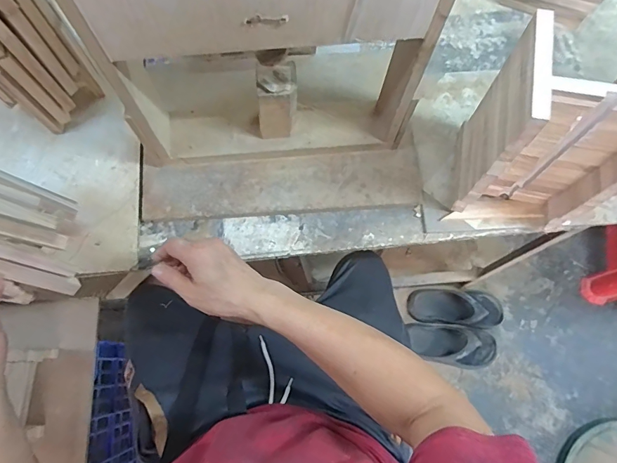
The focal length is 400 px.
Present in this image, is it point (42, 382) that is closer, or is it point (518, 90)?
point (518, 90)

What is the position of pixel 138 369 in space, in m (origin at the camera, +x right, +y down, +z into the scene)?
(-0.284, 0.231, 0.648)

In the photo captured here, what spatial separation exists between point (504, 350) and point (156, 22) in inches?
48.28

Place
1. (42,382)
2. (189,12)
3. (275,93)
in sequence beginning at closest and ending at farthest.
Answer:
1. (189,12)
2. (275,93)
3. (42,382)

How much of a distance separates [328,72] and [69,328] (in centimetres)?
70.0

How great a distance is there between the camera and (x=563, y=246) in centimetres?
136.5

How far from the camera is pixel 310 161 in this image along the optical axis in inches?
26.63

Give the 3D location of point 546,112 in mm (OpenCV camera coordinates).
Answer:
(245, -123, 431)

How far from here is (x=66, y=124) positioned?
2.198ft

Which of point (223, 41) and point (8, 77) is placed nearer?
point (223, 41)

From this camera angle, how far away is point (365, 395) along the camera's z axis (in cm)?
40.8

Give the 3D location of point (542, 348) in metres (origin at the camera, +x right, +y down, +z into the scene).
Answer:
(0.694, 0.349, 1.224)

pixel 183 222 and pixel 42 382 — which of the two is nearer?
pixel 183 222

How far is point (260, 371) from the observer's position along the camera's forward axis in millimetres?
628

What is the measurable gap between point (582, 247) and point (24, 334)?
1564 mm

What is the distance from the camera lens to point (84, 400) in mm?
730

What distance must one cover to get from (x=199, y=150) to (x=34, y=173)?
28.1 centimetres

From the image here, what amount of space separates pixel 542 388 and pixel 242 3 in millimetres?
1278

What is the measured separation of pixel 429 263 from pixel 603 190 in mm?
795

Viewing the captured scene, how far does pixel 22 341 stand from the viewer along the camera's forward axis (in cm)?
73.8

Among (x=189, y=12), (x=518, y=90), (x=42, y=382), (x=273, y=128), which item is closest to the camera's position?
(x=189, y=12)

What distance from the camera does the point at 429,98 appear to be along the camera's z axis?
72.7 cm

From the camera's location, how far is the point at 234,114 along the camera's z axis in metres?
0.675
